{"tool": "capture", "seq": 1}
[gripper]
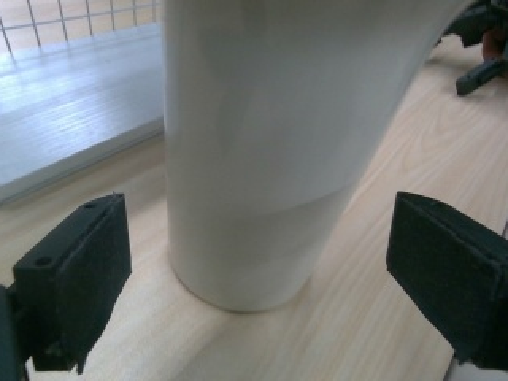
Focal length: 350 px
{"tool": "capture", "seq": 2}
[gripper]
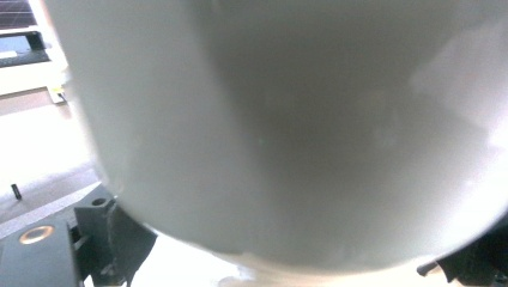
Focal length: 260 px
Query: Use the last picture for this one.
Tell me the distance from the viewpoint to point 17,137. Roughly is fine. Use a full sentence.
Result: The range from the camera to point 17,137 is 1.21 m.
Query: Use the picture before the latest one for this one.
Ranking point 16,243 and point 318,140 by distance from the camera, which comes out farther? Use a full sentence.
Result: From the camera's viewpoint, the farther of point 16,243 and point 318,140 is point 16,243.
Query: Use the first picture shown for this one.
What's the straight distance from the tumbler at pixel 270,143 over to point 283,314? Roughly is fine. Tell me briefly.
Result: Straight-line distance, the tumbler at pixel 270,143 to point 283,314: 0.10 m.
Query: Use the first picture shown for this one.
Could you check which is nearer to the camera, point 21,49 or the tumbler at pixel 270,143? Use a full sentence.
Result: Of the two, point 21,49 and the tumbler at pixel 270,143, the one nearest the camera is the tumbler at pixel 270,143.
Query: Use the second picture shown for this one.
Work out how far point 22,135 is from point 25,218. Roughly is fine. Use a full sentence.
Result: Point 25,218 lies at a distance from point 22,135 of about 0.51 m.
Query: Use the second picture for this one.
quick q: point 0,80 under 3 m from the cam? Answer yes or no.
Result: Yes
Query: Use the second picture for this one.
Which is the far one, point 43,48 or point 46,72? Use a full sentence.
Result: Seen from the camera, of point 43,48 and point 46,72 the further one is point 43,48.
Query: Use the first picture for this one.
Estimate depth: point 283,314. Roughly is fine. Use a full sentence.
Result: Point 283,314 appears at a camera distance of 0.17 m.
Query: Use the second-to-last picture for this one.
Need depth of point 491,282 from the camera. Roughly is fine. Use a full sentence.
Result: The estimated depth of point 491,282 from the camera is 0.07 m.
